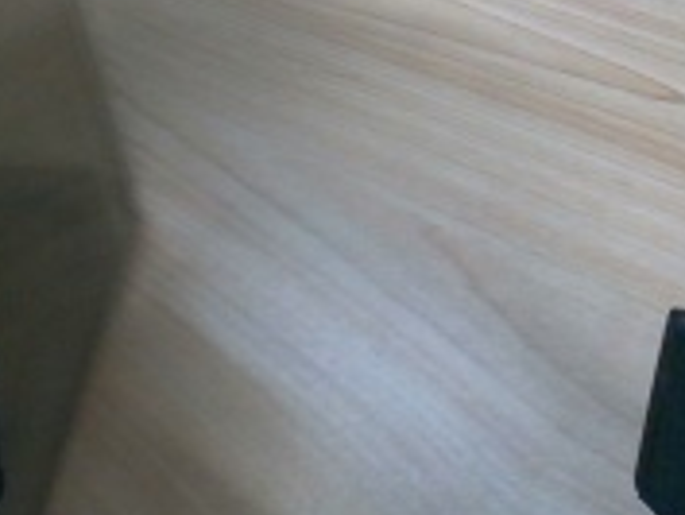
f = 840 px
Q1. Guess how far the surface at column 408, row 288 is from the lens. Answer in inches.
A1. 6.7 in

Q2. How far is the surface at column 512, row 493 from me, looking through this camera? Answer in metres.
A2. 0.142 m

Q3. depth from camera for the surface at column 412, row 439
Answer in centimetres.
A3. 14.9 cm

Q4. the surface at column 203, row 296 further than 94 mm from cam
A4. Yes

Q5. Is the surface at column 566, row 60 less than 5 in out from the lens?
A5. No

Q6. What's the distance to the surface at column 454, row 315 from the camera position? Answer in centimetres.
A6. 16.4 cm

